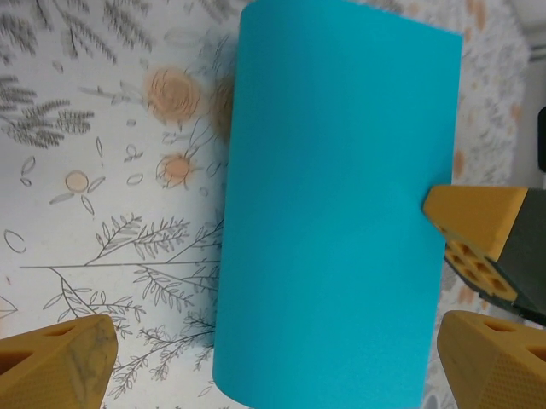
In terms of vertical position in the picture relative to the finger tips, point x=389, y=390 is further down.
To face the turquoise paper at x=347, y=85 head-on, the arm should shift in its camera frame up.
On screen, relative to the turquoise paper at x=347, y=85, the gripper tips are lower.
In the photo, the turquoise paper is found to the right of the gripper.
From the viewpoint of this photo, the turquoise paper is 5.9 in away.
